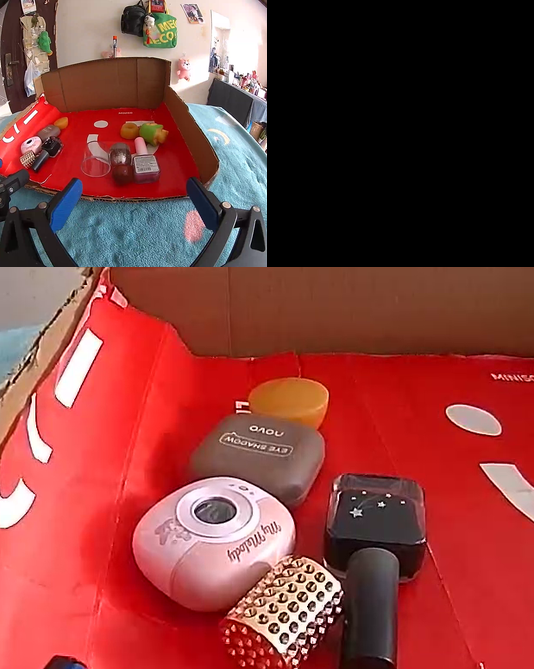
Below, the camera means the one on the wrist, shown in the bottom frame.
quick check: the grey eye-shadow case at (x=260, y=459) or the orange disc at (x=290, y=401) closer to cam?
Answer: The grey eye-shadow case.
I want the one farther from the camera, the black bottle at (x=372, y=559) or the studded gold cylinder at (x=283, y=620).
Answer: The black bottle.
Quick one: is the studded gold cylinder at (x=283, y=620) under 1.2 centimeters wide? (yes/no)
Answer: No.
From end to end, how long is the studded gold cylinder at (x=283, y=620)? A rough figure will do.
Answer: About 4 centimeters.
